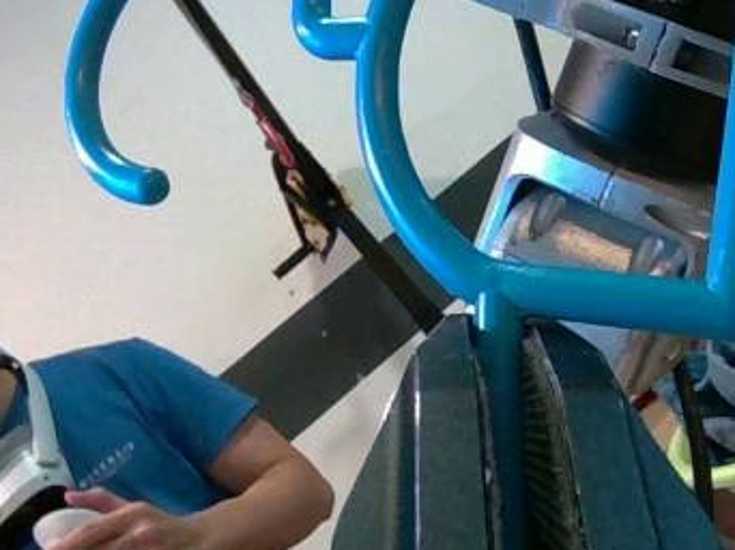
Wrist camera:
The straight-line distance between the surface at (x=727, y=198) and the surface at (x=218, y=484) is 108.8cm.
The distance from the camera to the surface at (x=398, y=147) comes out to 10.7cm.
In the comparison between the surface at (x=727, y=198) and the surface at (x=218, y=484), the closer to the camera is the surface at (x=727, y=198).
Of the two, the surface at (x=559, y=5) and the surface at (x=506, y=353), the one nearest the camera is the surface at (x=506, y=353).
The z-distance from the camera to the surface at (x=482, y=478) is 7.4cm.
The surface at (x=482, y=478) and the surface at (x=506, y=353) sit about 2.4cm from each other.
